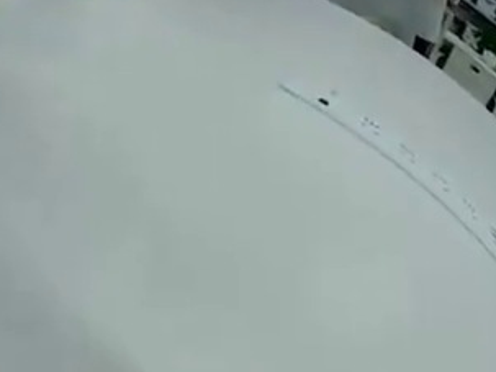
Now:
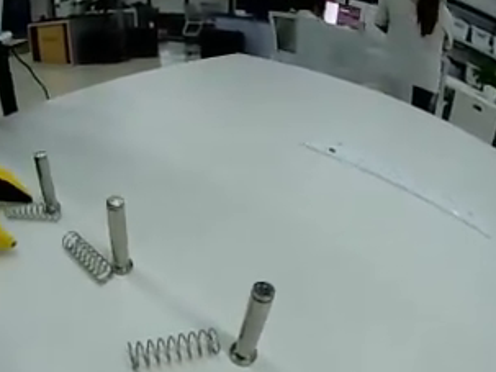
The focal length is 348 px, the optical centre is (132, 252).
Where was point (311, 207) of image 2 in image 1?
[277, 220]
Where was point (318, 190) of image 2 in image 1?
[294, 182]
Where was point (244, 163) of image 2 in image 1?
[177, 115]
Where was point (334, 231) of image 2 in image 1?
[309, 281]
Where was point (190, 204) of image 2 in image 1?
[56, 205]
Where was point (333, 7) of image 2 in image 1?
out of view
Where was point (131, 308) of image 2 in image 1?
out of view
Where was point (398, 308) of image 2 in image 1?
out of view
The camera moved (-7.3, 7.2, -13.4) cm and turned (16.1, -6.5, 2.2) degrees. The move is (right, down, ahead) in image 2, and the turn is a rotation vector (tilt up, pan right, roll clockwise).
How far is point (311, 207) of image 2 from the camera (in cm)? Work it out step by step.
In image 1: (277, 220)
Lens distortion: too large to triangulate
Depth by eye ≈ 30.2 cm
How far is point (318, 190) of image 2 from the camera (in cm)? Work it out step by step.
In image 1: (294, 182)
Lens distortion: too large to triangulate
Depth by eye ≈ 32.4 cm
